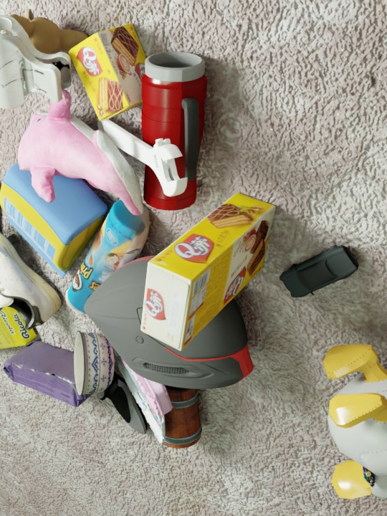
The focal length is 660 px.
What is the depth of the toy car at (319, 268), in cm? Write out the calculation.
Edges: (285, 286), (353, 255)
True span parallel to the image plane ≈ 10.0 cm
Span in pixels = √((353 − 285)² + (286 − 255)²) = 75 px
Depth = focal length × true span / span in pixels = 660 × 10.0 / 75 = 88.0 cm
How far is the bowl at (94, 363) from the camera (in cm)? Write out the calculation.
Edges: (93, 332), (93, 394)
True span parallel to the image plane ≈ 11.1 cm
Span in pixels = 394 − 332 = 62 px
Depth = focal length × true span / span in pixels = 660 × 11.1 / 62 = 118.2 cm
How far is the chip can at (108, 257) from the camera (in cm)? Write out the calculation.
Edges: (133, 214), (80, 312)
True span parallel to the image plane ≈ 18.4 cm
Span in pixels = √((133 − 80)² + (312 − 214)²) = 111 px
Depth = focal length × true span / span in pixels = 660 × 18.4 / 111 = 109.4 cm
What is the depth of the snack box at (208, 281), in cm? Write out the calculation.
Edges: (141, 330), (268, 202)
True span parallel to the image plane ≈ 23.4 cm
Span in pixels = √((268 − 141)² + (330 − 202)²) = 180 px
Depth = focal length × true span / span in pixels = 660 × 23.4 / 180 = 85.8 cm
